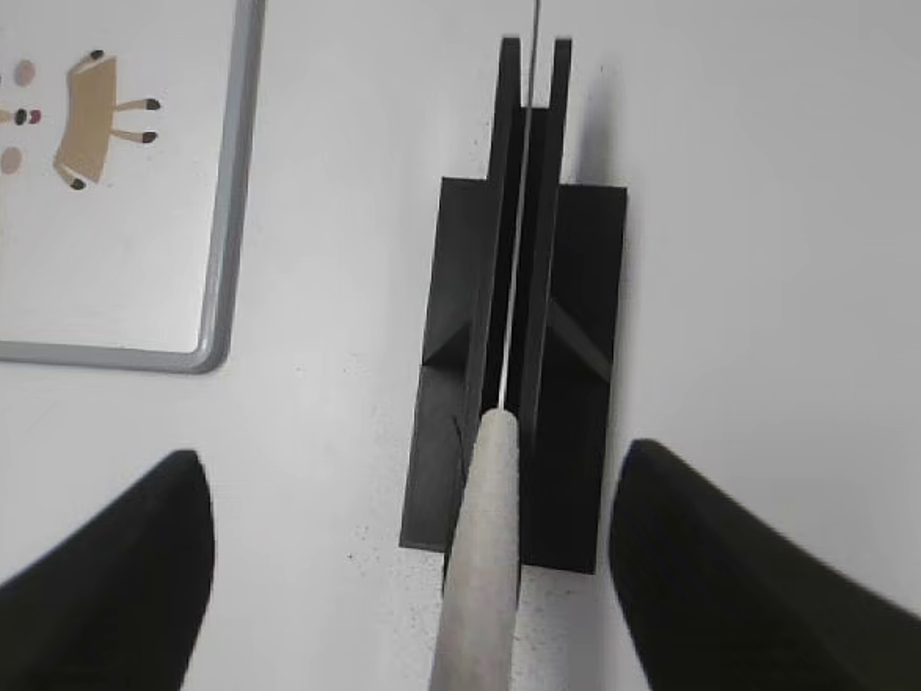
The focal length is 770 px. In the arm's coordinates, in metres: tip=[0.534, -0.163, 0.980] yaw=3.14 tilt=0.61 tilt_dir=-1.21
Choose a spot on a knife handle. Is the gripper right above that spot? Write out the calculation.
Knife handle: pixel (490, 580)
Where the gripper would land: (474, 492)
Offset right in the image ~ 0.004 m
Offset up in the image ~ -0.019 m
Image right, in the arm's axes = (cos(yaw), sin(yaw)) = (cos(3.14), sin(3.14)) = (-1.000, 0.002)
Image up, in the arm's axes = (-sin(yaw), cos(yaw)) = (-0.002, -1.000)
Move = offset right * image right + offset up * image up = 0.004 * (-1.000, 0.002) + (-0.019) * (-0.002, -1.000) = (-0.004, 0.019) m
New position = tip + move = (0.534, -0.163) + (-0.004, 0.019) = (0.530, -0.144) m
Length of the move = sqrt((-0.004)**2 + 0.019**2) = 0.019 m
Lined up (within 0.02 m)? 0.019 < 0.02, so yes
